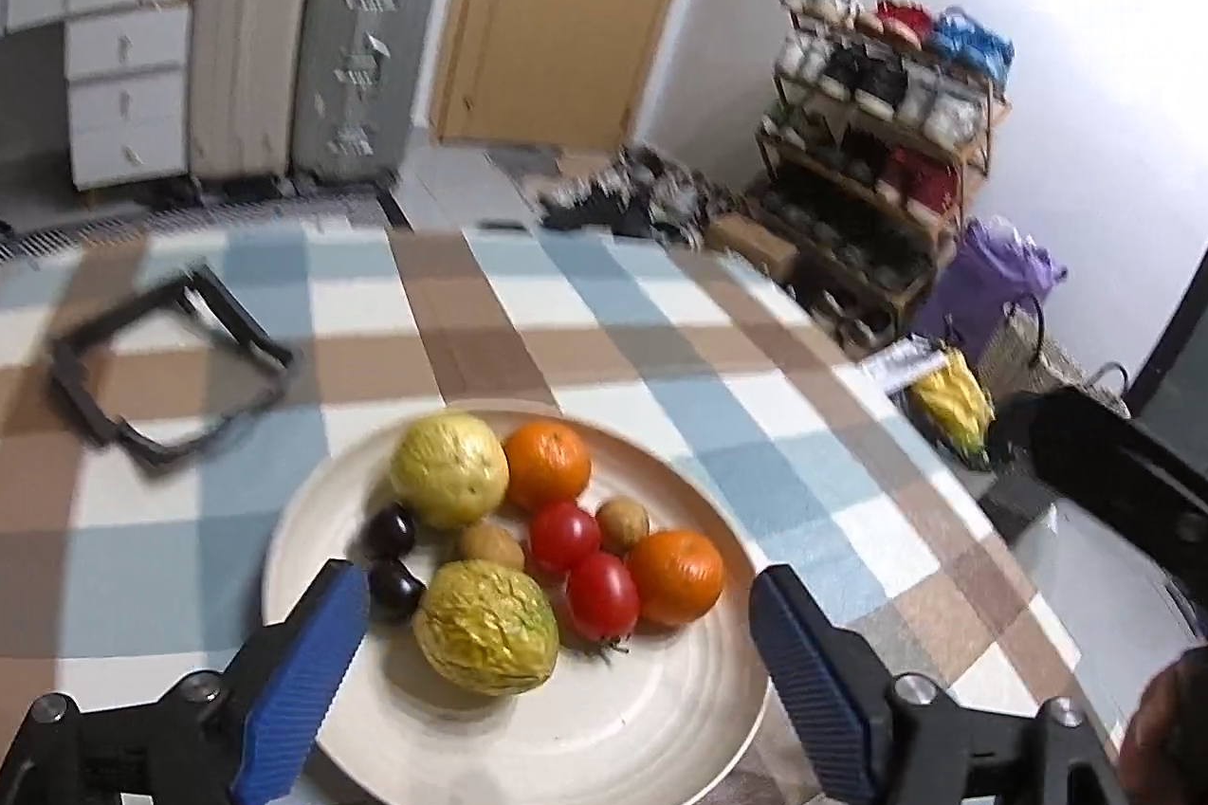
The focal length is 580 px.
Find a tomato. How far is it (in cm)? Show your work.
Position in the image: (602, 593)
Edge pixels: (591, 555), (613, 639)
Size in the image = √((613 - 591)² + (639 - 555)²) = 87 px
True size ≈ 3.9 cm
Distance from the camera = focal length · true size / size in the image = 580 · 3.9 / 87 = 26.0 cm
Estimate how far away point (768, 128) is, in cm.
176.9
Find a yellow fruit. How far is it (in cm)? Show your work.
Position in the image: (449, 472)
Edge pixels: (422, 420), (477, 521)
Size in the image = √((477 - 422)² + (521 - 420)²) = 115 px
True size ≈ 5.2 cm
Distance from the camera = focal length · true size / size in the image = 580 · 5.2 / 115 = 26.2 cm
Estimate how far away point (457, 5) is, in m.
2.061
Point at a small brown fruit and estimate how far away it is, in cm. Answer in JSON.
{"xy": [623, 520], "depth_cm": 28.4}
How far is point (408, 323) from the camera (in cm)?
41.2
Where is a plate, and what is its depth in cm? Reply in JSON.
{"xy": [608, 751], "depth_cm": 21.5}
